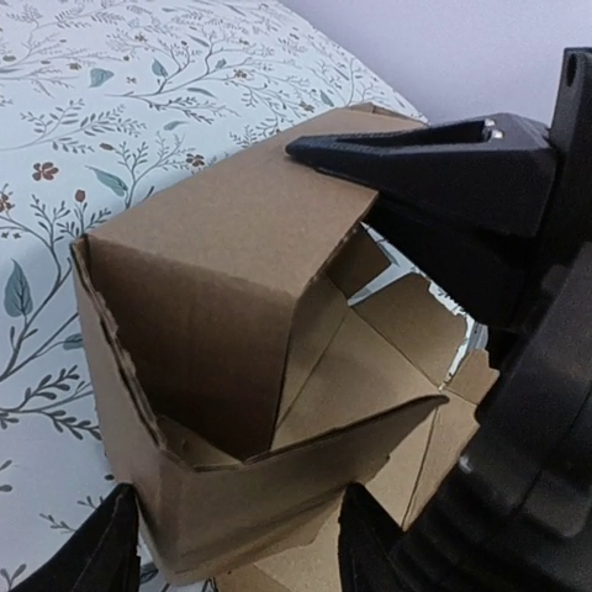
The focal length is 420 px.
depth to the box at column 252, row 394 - 3in
